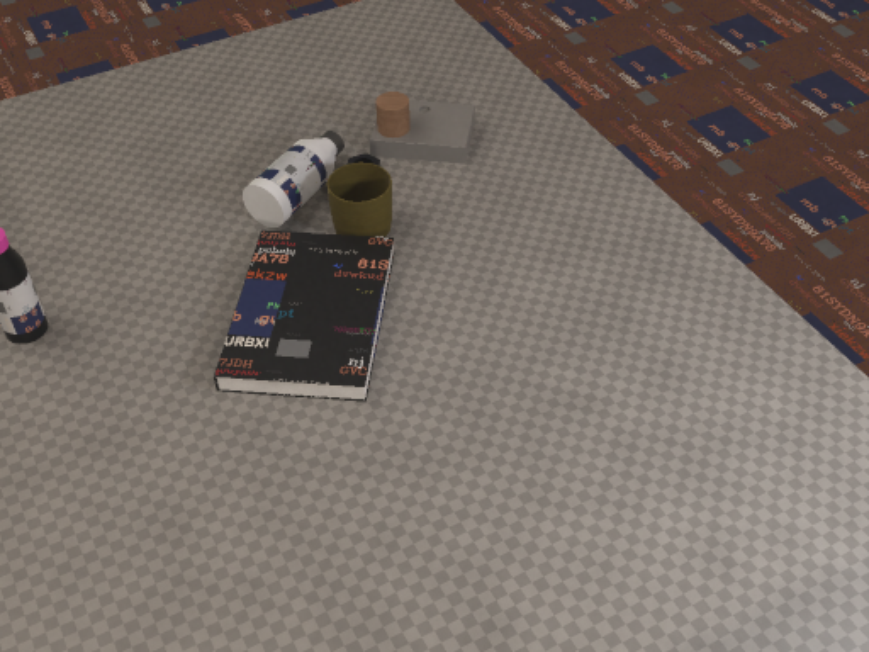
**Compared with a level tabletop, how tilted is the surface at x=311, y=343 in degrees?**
Approximately 0 degrees

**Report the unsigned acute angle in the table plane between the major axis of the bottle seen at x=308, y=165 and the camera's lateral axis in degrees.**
Approximately 59 degrees

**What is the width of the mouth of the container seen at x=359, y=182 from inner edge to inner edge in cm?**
Approximately 7cm

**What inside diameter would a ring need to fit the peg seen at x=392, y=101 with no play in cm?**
Approximately 4cm

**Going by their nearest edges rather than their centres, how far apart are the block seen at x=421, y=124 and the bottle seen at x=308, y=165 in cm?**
Approximately 3cm

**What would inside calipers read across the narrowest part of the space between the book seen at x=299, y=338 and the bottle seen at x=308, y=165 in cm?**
Approximately 2cm

